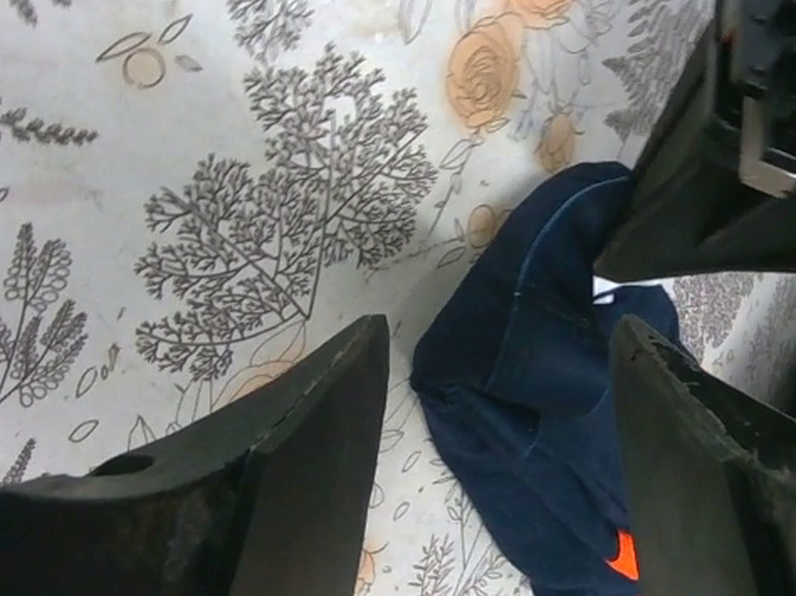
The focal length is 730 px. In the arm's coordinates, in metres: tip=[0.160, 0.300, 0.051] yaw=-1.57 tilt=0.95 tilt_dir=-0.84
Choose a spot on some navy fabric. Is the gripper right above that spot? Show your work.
Navy fabric: pixel (514, 346)
Going straight down, the gripper lands at: (355, 269)
Gap right in the image ≈ 0.030 m
Gap up in the image ≈ -0.023 m
Image right, in the arm's axes = (cos(yaw), sin(yaw)) = (cos(-1.57), sin(-1.57)) = (0.001, -1.000)
Image up, in the arm's axes = (-sin(yaw), cos(yaw)) = (1.000, 0.001)
Move = gap right * image right + gap up * image up = 0.030 * (0.001, -1.000) + (-0.023) * (1.000, 0.001) = (-0.023, -0.030) m
Target = tip + move = (0.160, 0.300) + (-0.023, -0.030) = (0.137, 0.270) m
Distance to move = sqrt((-0.023)^2 + (-0.030)^2) = 0.038 m
Lined up (within 0.02 m)? 0.038 >= 0.02, so no
